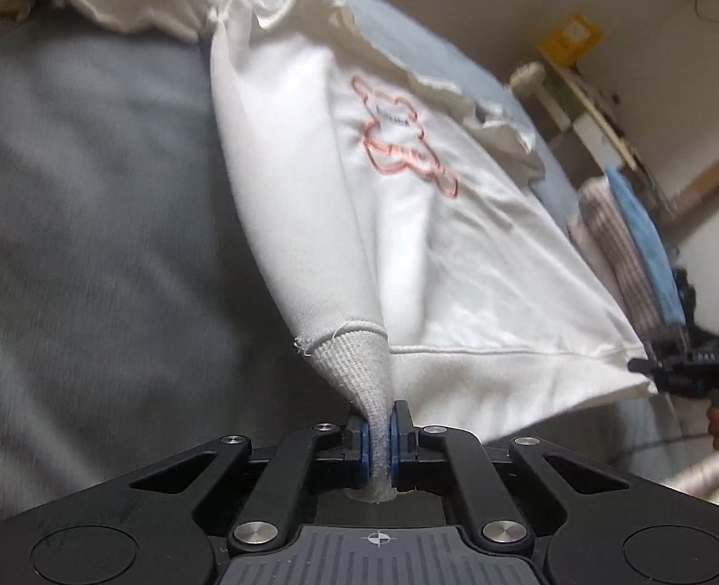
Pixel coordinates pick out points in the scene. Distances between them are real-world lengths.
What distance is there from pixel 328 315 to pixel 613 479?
11.2 centimetres

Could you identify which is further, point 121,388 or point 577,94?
point 577,94

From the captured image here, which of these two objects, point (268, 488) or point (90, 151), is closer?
point (268, 488)

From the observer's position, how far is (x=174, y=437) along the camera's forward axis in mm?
187

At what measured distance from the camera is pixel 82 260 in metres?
0.20

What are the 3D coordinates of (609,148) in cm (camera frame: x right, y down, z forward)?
(89.5, -53.5, 128.1)

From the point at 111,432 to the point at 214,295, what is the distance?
0.10 m

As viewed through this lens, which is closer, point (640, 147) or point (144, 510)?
point (144, 510)

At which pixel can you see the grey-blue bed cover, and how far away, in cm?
(70, 223), 20.0 cm

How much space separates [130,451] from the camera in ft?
0.57

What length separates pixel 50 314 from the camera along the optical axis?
0.575 feet

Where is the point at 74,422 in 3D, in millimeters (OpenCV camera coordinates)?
(-136, 59, 161)

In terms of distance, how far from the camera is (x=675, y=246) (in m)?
1.41

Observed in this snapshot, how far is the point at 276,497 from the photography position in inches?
2.79

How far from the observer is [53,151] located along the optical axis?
0.681 ft

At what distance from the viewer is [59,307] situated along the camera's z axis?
18.0 cm

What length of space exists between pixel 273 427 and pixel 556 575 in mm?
191

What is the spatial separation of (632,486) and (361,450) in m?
0.07
